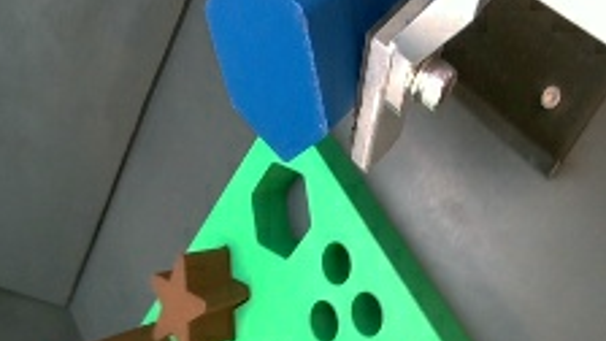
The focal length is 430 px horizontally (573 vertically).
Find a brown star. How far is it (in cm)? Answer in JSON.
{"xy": [198, 299], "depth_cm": 28.4}
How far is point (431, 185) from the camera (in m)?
0.303
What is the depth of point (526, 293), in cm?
27.0
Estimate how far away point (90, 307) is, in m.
0.504
